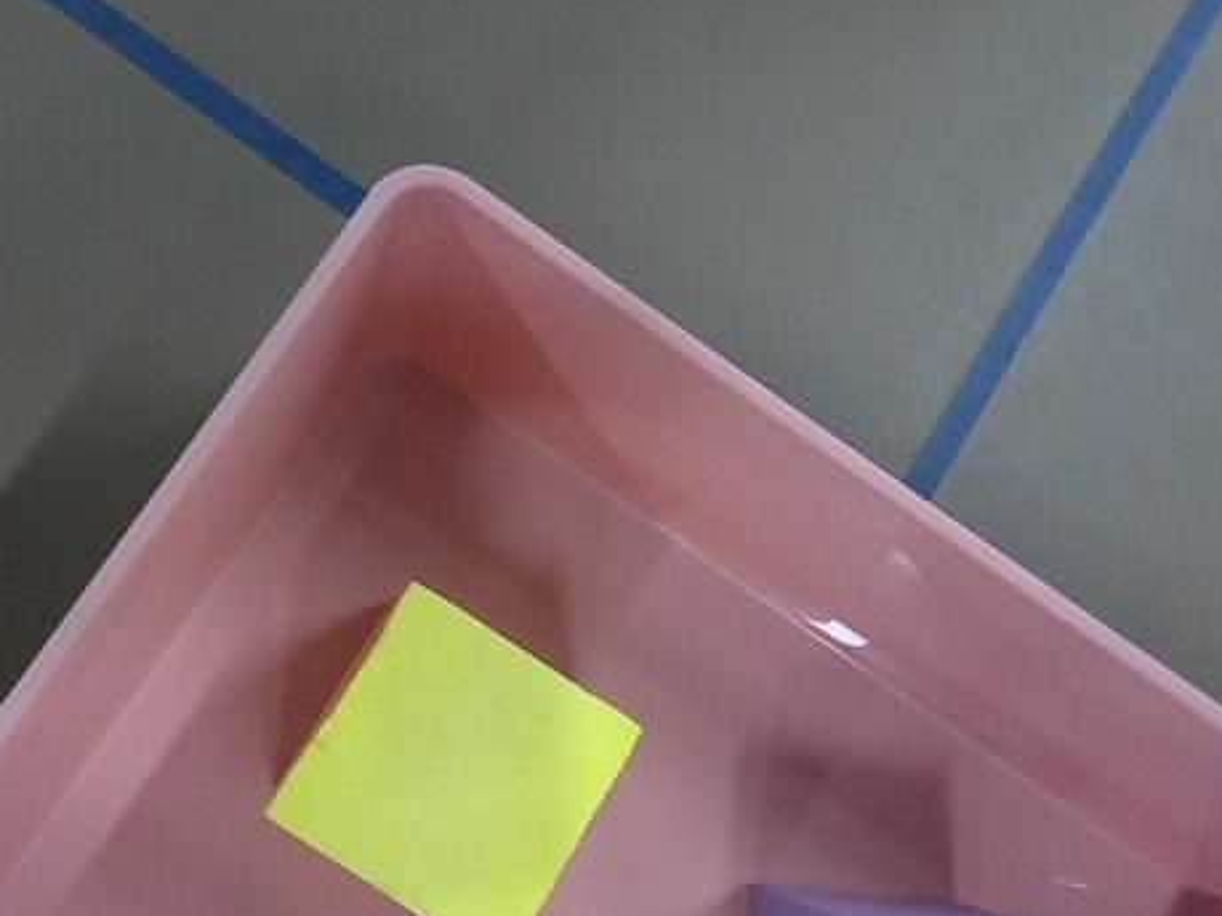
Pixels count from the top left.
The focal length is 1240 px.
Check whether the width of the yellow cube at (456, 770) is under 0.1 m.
Yes.
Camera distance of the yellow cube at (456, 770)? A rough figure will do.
Approximately 0.27 m.
